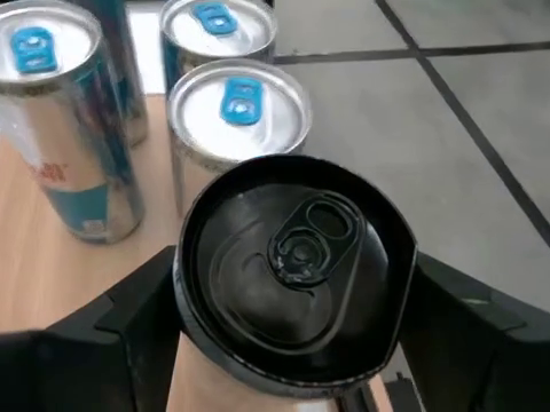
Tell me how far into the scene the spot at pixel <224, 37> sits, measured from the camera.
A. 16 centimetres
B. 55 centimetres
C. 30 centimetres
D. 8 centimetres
A
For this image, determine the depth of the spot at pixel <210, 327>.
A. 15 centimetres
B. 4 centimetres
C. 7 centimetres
C
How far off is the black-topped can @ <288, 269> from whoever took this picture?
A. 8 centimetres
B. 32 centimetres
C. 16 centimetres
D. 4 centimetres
A
